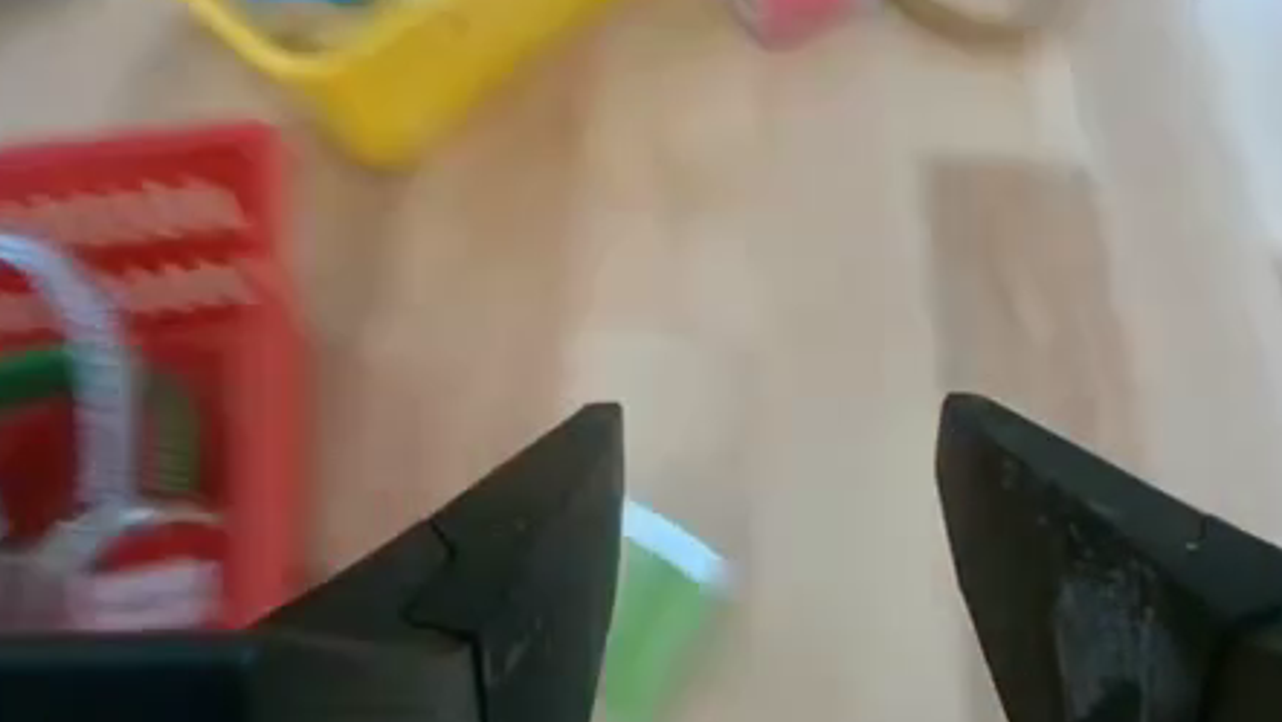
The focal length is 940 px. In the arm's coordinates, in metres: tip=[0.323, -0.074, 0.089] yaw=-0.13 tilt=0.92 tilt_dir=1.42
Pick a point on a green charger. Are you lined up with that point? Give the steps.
Green charger: pixel (651, 598)
Going straight down, the gripper lands at: (743, 633)
Offset right in the picture ~ -0.018 m
Offset up in the picture ~ 0.000 m
Picture right, in the arm's axes = (cos(yaw), sin(yaw)) = (cos(-0.13), sin(-0.13)) = (0.992, -0.130)
Picture up, in the arm's axes = (-sin(yaw), cos(yaw)) = (0.130, 0.992)
Move = offset right * picture right + offset up * picture up = -0.018 * (0.992, -0.130) + 0.000 * (0.130, 0.992) = (-0.018, 0.002) m
Target = tip + move = (0.323, -0.074) + (-0.018, 0.002) = (0.305, -0.072) m
Length of the move = sqrt((-0.018)**2 + 0.002**2) = 0.018 m
Lined up (within 0.02 m)? 0.018 < 0.02, so yes
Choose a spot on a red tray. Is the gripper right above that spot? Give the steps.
Red tray: pixel (91, 224)
Going straight down, the gripper lands at: (743, 633)
Offset right in the picture ~ -0.133 m
Offset up in the picture ~ 0.066 m
Picture right, in the arm's axes = (cos(yaw), sin(yaw)) = (cos(-0.13), sin(-0.13)) = (0.992, -0.130)
Picture up, in the arm's axes = (-sin(yaw), cos(yaw)) = (0.130, 0.992)
Move = offset right * picture right + offset up * picture up = -0.133 * (0.992, -0.130) + 0.066 * (0.130, 0.992) = (-0.123, 0.083) m
Target = tip + move = (0.323, -0.074) + (-0.123, 0.083) = (0.200, 0.009) m
Length of the move = sqrt((-0.123)**2 + 0.083**2) = 0.148 m
Lined up (within 0.02 m)? 0.148 >= 0.02, so no
